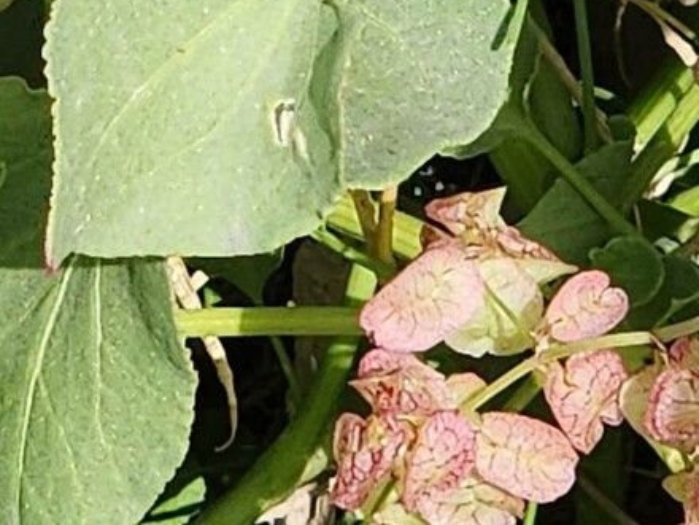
Work out how far the pink seed pod at (424, 301) is from the camera's viewpoint.
Answer: 373 mm
Please determine how far apart the pink seed pod at (424, 301) and the green leaf at (183, 77) are.
Answer: 38 mm
Can you estimate how long the pink seed pod at (424, 301) is?
Answer: 14 mm
